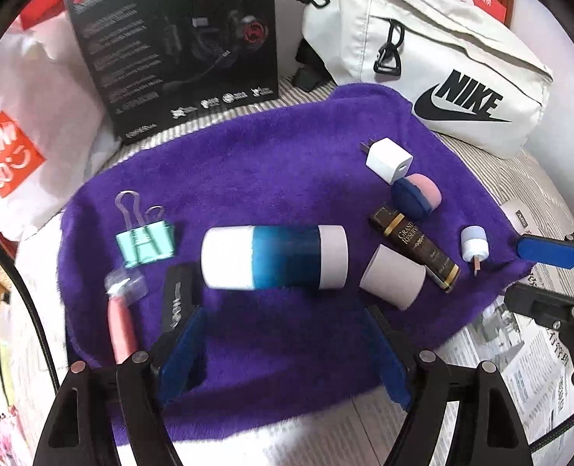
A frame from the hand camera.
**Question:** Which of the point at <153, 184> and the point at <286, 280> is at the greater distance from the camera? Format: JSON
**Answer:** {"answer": "point at <153, 184>"}

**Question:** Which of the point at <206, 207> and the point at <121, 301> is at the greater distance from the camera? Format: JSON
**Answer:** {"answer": "point at <206, 207>"}

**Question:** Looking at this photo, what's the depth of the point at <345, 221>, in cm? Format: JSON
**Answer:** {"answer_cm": 16.7}

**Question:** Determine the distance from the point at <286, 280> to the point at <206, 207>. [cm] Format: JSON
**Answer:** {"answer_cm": 9.5}

